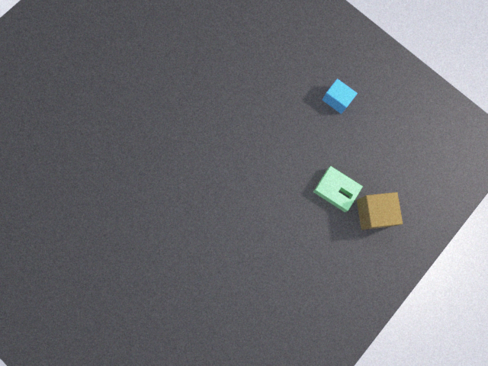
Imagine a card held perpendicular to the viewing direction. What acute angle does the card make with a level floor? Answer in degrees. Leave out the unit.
11
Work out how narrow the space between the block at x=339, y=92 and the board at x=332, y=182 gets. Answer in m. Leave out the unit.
0.10
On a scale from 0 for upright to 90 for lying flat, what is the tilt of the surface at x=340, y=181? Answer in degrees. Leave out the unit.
90
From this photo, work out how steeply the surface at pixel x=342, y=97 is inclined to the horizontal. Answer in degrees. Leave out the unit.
1
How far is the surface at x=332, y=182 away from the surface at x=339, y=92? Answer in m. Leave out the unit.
0.15
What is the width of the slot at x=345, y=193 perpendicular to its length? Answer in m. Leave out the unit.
0.01
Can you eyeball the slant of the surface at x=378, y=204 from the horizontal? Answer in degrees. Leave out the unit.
0
